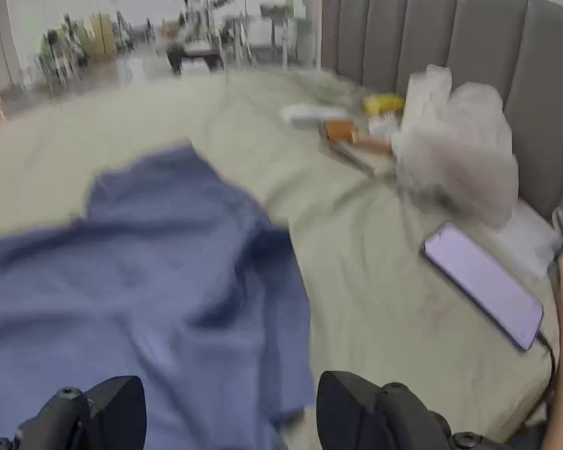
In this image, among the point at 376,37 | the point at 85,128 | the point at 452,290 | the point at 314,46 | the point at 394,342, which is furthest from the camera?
the point at 314,46

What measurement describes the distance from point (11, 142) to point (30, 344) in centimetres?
70.6

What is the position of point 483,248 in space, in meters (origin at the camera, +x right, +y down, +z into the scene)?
(0.259, 0.024, 0.315)

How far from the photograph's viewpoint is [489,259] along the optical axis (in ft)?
0.979

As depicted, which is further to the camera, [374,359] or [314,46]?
[314,46]

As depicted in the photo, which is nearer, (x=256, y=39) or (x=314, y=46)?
(x=314, y=46)

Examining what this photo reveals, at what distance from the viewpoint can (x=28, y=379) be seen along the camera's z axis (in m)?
0.150

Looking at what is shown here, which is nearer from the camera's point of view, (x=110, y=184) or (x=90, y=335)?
(x=90, y=335)

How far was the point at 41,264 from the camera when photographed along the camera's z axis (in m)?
0.239

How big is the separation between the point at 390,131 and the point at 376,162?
0.322 feet

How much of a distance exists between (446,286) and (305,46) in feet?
13.090

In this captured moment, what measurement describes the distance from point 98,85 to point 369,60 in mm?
4350

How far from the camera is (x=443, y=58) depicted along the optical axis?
1.641ft

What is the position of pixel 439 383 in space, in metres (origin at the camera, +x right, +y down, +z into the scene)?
(0.134, 0.123, 0.192)

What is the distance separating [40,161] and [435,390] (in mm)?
697

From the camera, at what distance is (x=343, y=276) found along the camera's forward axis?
0.271 metres

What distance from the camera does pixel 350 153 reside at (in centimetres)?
46.5

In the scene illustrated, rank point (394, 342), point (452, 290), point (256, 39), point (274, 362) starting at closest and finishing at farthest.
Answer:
point (274, 362) → point (394, 342) → point (452, 290) → point (256, 39)

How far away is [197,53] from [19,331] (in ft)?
13.194

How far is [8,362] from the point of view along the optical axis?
0.507 feet

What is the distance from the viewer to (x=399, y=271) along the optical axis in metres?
0.282

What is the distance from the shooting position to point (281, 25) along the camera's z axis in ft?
11.391

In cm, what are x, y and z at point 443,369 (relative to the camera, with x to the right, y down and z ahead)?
(14.0, 11.5, 20.2)
